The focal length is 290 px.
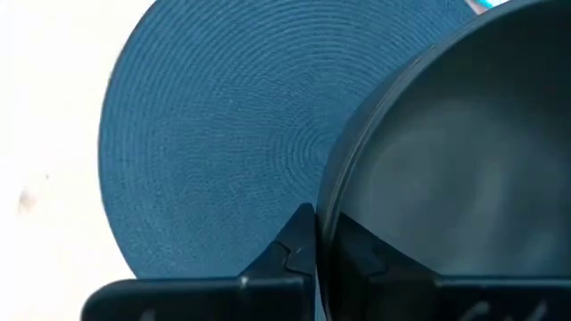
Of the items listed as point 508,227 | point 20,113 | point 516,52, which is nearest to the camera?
point 516,52

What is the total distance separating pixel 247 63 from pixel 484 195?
0.19m

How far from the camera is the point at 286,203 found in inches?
9.66

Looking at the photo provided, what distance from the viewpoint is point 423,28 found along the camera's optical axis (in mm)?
253

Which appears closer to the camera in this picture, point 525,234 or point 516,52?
point 516,52

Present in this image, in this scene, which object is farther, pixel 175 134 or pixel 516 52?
pixel 175 134

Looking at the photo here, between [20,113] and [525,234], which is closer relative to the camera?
[525,234]

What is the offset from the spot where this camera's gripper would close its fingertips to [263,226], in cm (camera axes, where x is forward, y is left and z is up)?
(13.4, 3.1, -3.4)

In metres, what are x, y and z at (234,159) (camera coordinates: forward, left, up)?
(0.239, 0.044, 0.004)

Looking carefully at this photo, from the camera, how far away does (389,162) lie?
0.13 meters

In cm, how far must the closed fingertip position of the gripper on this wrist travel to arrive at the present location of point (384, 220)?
4.0

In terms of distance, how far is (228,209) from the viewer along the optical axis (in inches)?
9.41

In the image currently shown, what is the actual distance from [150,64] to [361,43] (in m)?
0.18

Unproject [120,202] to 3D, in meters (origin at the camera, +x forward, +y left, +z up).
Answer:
(0.228, 0.133, -0.031)

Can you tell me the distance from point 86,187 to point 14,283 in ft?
0.30

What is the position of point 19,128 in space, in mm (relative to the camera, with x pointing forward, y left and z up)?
(221, 208, 27)

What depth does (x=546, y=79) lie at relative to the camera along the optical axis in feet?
0.40

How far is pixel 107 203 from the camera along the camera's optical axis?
227 millimetres

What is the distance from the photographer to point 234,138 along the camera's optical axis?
0.24 m

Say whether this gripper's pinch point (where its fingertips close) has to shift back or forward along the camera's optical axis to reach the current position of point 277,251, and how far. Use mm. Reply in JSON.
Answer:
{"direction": "back", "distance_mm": 41}

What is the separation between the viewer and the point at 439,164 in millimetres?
131

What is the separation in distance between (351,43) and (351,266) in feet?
0.74

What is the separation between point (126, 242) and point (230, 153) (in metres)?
0.11

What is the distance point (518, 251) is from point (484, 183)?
39 millimetres

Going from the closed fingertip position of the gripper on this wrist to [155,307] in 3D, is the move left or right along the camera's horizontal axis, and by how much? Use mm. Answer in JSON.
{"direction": "left", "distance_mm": 27}

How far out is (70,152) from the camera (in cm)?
22.6

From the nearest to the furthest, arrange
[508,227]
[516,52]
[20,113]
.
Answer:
[516,52], [508,227], [20,113]
